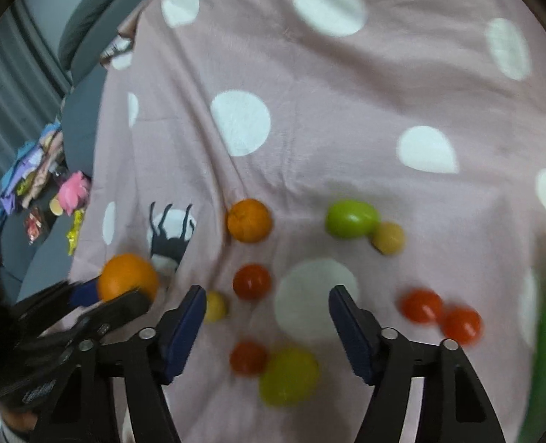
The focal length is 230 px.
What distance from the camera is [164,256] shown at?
22.2 cm

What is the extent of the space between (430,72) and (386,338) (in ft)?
0.748

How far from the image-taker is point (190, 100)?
0.222 metres

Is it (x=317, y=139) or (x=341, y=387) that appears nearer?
(x=341, y=387)

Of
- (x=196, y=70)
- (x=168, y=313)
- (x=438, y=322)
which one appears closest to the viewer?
(x=168, y=313)

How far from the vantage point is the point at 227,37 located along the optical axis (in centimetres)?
19.0

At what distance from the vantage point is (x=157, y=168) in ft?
0.751

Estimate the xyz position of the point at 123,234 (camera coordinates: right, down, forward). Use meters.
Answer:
(-0.195, 0.016, 0.252)

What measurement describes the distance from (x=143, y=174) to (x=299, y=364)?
0.808 ft

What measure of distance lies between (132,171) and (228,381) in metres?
0.286

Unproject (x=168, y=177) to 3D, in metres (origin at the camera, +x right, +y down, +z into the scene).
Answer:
(-0.114, -0.049, 0.228)

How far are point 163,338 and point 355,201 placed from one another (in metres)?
0.164

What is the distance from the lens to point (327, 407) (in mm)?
111

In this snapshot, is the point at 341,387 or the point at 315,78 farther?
the point at 315,78

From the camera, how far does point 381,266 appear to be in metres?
0.164

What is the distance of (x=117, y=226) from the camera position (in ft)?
0.899

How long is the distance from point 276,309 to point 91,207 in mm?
395

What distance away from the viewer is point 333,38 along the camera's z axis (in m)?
0.157

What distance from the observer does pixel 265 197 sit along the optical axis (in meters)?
0.225

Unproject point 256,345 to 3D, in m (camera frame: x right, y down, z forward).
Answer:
(-0.011, 0.088, 0.145)

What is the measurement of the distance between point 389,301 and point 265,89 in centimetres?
22.6

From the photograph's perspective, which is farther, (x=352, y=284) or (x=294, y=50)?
(x=294, y=50)

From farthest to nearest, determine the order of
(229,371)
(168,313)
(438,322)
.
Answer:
(229,371), (438,322), (168,313)
